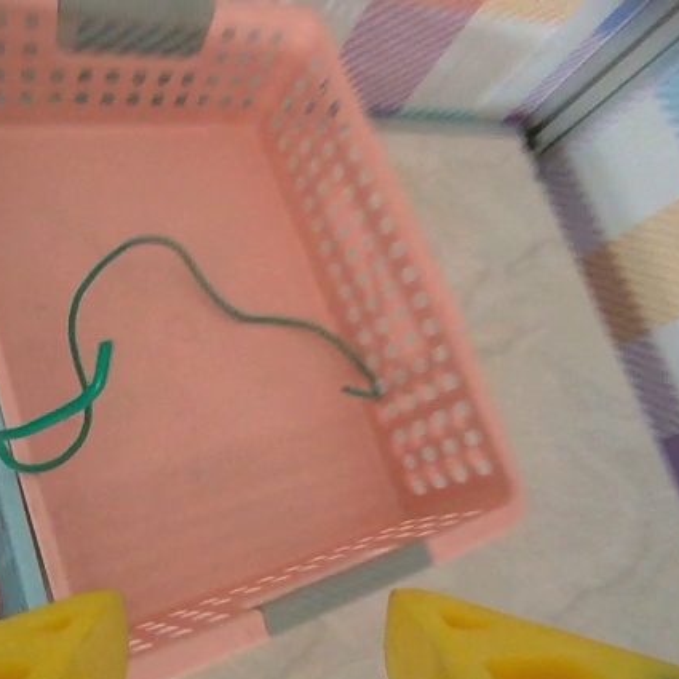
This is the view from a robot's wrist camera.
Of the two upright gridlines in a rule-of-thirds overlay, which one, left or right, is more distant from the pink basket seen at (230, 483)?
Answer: right
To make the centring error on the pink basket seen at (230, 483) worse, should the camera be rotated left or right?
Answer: right
